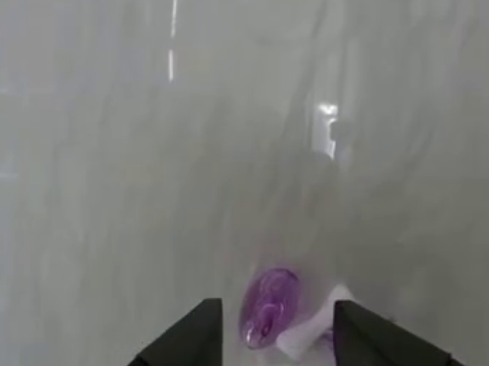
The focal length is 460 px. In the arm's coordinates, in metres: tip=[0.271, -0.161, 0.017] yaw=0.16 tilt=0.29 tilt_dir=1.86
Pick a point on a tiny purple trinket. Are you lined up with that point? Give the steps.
Tiny purple trinket: pixel (272, 294)
Going straight down, the gripper lands at: (277, 303)
Gap right in the picture: about -0.001 m
Gap up in the picture: about 0.002 m
Picture right, in the arm's axes = (cos(yaw), sin(yaw)) = (cos(0.16), sin(0.16)) = (0.987, 0.159)
Picture up, in the arm's axes = (-sin(yaw), cos(yaw)) = (-0.159, 0.987)
Move = gap right * picture right + gap up * picture up = -0.001 * (0.987, 0.159) + 0.002 * (-0.159, 0.987) = (-0.001, 0.002) m
Target = tip + move = (0.271, -0.161) + (-0.001, 0.002) = (0.270, -0.159) m
Distance to move = sqrt((-0.001)^2 + 0.002^2) = 0.002 m
Lined up (within 0.02 m)? 0.002 < 0.02, so yes
